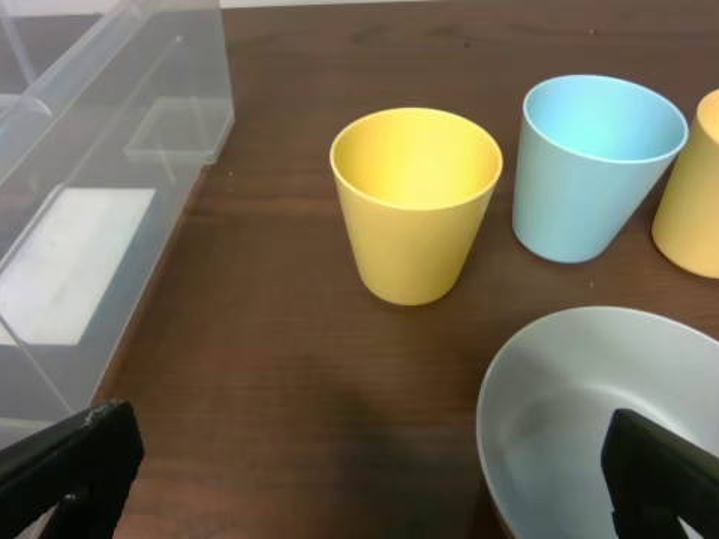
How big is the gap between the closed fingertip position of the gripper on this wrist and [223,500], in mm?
134

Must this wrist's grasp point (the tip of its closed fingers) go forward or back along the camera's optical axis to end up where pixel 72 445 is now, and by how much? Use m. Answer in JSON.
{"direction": "back", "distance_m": 0.019}

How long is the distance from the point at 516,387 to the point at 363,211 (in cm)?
10.1

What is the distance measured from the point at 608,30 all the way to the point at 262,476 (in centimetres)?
50.9

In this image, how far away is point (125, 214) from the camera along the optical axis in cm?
23.5

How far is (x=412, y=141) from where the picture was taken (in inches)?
9.48

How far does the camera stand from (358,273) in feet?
0.910

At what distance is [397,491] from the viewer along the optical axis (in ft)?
0.656

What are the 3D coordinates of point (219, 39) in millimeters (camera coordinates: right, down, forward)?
(-92, -152, 320)

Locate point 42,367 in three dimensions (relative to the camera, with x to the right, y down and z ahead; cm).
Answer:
(-12.3, 3.8, 18.8)

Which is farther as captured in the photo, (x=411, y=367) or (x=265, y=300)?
(x=265, y=300)

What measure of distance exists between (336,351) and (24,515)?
0.596 feet

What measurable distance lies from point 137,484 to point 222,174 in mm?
208

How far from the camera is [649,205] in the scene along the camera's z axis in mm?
305

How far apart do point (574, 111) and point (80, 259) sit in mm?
250

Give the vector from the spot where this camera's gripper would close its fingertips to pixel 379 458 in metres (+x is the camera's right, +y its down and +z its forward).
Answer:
(0.008, 0.047, 0.114)

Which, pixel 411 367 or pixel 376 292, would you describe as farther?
pixel 376 292

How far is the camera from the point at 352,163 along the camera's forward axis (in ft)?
0.753

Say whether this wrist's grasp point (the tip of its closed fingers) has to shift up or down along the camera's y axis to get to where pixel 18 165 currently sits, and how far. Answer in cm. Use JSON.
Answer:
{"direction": "up", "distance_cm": 6.8}

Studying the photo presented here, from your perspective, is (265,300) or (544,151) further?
(265,300)

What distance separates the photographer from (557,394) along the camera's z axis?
0.225 m

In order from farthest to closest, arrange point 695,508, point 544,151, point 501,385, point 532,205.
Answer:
point 532,205 > point 544,151 > point 501,385 > point 695,508

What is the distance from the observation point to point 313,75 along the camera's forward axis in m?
0.429

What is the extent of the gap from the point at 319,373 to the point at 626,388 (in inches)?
5.59

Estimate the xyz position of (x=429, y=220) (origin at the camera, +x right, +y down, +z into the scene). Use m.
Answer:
(0.029, -0.020, 0.200)

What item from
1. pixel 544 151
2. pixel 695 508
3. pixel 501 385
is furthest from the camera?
pixel 544 151

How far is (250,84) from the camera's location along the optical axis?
422 mm
